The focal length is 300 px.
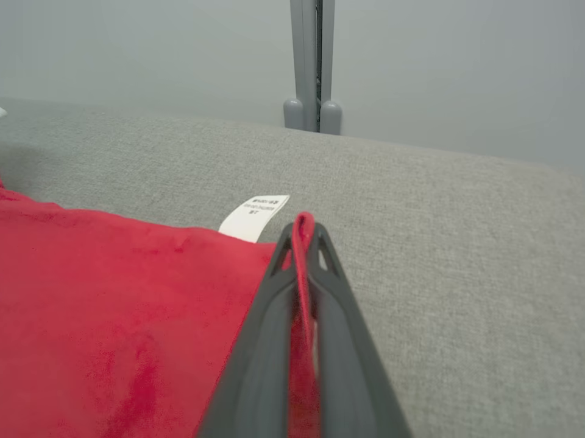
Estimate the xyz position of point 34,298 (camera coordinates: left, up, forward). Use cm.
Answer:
(13.2, -4.1, 15.4)

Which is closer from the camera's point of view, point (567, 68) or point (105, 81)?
point (567, 68)

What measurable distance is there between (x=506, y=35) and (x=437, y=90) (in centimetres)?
10.9

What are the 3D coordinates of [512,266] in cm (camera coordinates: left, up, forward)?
(-12.8, -2.8, 16.5)

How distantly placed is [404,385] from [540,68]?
0.478 metres

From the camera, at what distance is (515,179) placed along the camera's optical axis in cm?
22.4

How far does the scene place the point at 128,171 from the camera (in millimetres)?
238

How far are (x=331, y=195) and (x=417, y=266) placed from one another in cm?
7.6

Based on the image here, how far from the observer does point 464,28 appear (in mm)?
379

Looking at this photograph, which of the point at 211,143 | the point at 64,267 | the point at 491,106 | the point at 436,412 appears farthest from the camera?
the point at 491,106

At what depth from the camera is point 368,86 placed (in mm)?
483

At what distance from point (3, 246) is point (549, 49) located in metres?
0.592

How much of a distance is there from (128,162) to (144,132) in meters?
0.051

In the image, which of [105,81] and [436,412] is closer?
[436,412]

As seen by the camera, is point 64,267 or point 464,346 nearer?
point 464,346

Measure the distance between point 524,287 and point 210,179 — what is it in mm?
214

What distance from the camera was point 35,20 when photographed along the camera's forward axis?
0.590 metres

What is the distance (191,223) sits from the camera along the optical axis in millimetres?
196

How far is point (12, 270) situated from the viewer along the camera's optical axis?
165 mm

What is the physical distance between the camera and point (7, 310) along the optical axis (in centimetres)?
14.9

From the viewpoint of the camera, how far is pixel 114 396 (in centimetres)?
12.3

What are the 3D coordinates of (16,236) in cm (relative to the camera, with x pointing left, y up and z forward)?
(16.6, -1.0, 18.1)

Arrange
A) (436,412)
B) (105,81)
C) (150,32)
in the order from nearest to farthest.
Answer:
(436,412), (150,32), (105,81)
